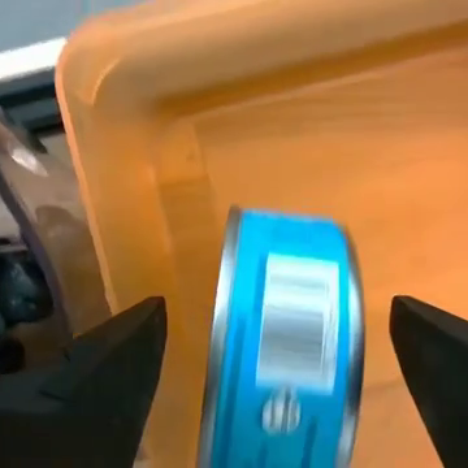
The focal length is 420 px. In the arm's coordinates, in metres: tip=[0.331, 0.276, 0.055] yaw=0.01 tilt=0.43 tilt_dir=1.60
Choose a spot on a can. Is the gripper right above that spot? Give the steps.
Can: at (290, 341)
Where the gripper would land: (281, 311)
Offset right in the image ≈ 0.000 m
Offset up in the image ≈ -0.005 m
Image right, in the arm's axes = (cos(yaw), sin(yaw)) = (cos(0.01), sin(0.01)) = (1.000, 0.010)
Image up, in the arm's axes = (-sin(yaw), cos(yaw)) = (-0.010, 1.000)
Move = offset right · image right + offset up · image up = 0.000 · (1.000, 0.010) + (-0.005) · (-0.010, 1.000) = (0.000, -0.005) m
New position = tip + move = (0.331, 0.276) + (0.000, -0.005) = (0.331, 0.271) m
Distance to move = √(0.000² + (-0.005)²) = 0.005 m
Lined up (within 0.02 m)? 0.005 < 0.02, so yes
